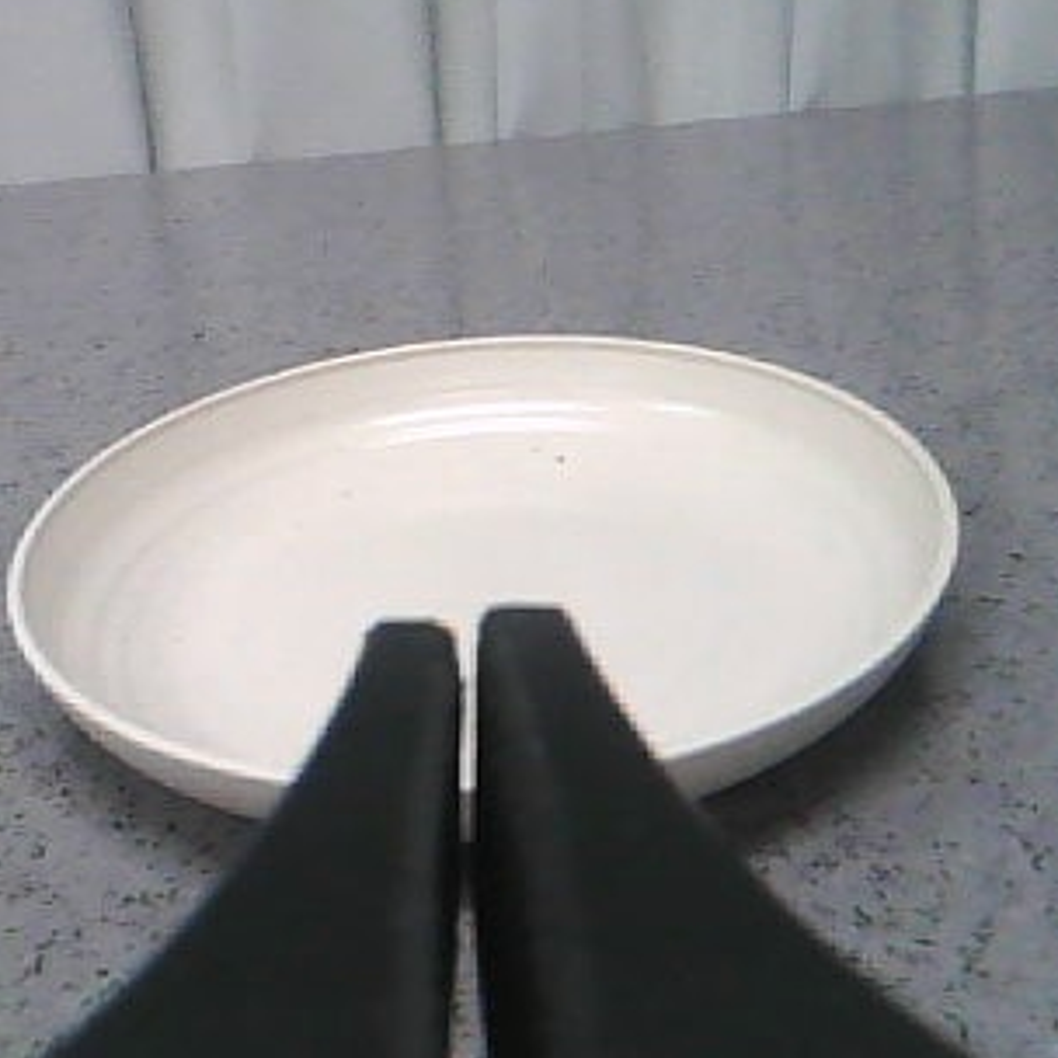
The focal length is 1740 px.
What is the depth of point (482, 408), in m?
0.450
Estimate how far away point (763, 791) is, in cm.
31.4
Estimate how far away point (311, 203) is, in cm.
71.2
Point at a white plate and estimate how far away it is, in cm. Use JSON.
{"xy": [743, 527], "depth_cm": 39.1}
